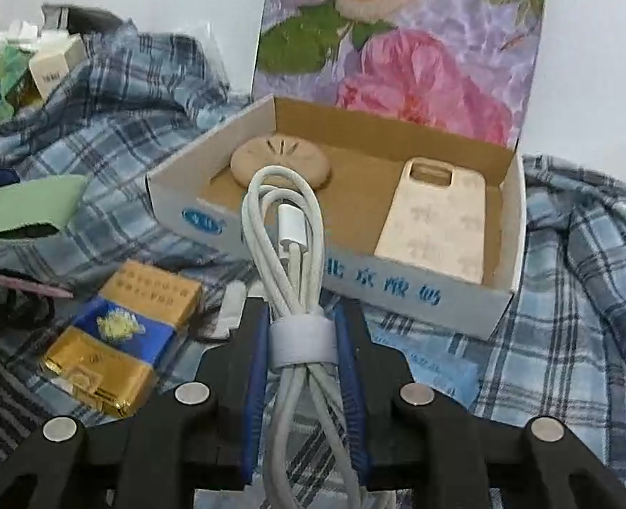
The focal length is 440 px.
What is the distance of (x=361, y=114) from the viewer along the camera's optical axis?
0.376 metres

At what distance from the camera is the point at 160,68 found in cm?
46.5

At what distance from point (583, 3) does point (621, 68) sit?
0.261 ft

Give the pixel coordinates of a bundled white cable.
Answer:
(294, 293)

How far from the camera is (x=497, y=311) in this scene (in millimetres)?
220

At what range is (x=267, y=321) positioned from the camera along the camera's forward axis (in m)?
0.112

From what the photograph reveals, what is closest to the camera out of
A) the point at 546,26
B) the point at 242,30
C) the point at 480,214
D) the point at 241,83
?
the point at 480,214

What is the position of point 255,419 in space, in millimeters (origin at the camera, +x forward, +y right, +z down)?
(80, -11, 32)

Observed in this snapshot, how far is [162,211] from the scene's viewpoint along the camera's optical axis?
0.286 m

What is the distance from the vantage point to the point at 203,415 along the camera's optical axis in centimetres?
7.7

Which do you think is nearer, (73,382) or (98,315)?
(73,382)

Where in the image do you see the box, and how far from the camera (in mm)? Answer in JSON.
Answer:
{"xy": [369, 287], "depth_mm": 245}

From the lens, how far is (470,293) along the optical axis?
0.219 m

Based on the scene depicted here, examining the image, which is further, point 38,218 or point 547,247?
point 547,247

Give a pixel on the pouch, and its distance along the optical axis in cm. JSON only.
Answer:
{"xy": [14, 208], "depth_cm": 15.4}

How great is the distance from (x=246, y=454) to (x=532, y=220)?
312 mm

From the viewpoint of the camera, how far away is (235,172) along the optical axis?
34.1 cm

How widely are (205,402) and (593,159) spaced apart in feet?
1.603

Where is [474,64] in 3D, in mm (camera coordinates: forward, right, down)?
(355, 152, -171)

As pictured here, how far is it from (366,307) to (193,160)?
17.0 centimetres
